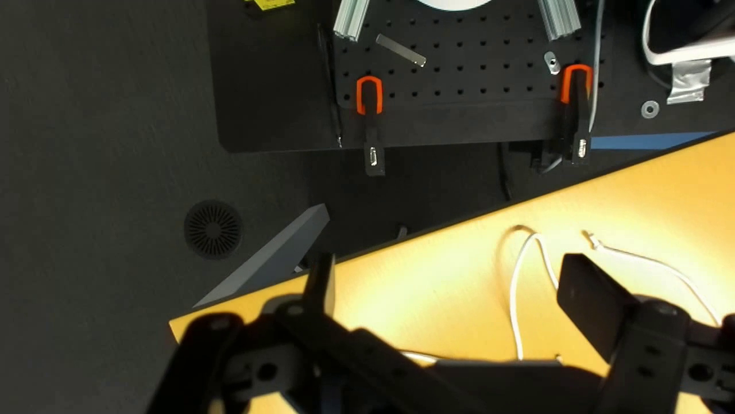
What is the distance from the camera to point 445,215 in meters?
1.551

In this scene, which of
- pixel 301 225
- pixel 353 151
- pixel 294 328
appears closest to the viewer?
pixel 294 328

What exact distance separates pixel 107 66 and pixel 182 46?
29.4 centimetres

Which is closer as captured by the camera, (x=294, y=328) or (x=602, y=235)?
(x=294, y=328)

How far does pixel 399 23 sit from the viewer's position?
0.465m

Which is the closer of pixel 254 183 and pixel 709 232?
pixel 709 232

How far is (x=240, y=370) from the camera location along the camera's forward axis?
0.346ft

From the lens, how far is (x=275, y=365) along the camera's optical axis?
114mm

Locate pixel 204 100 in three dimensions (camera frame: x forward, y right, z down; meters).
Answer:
(1.530, -0.599, -0.394)

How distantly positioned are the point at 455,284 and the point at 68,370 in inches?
74.13

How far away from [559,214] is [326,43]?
1.112 feet

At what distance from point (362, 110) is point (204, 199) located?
1274 mm

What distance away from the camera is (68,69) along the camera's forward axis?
1.537 m

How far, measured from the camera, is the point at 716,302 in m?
0.507

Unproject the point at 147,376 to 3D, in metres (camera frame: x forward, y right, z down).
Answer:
(1.725, -0.905, 0.682)

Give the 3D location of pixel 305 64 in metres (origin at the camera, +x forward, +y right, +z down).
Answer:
(0.488, -0.074, -0.168)

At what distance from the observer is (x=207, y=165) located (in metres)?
1.568

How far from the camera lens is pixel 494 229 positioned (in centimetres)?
51.2

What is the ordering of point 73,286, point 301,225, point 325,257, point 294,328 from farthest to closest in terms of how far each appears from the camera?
point 73,286 → point 301,225 → point 325,257 → point 294,328

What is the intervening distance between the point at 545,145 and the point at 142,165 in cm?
150.3

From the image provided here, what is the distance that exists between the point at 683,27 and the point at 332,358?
1.351 feet

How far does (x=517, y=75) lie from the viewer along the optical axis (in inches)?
18.51
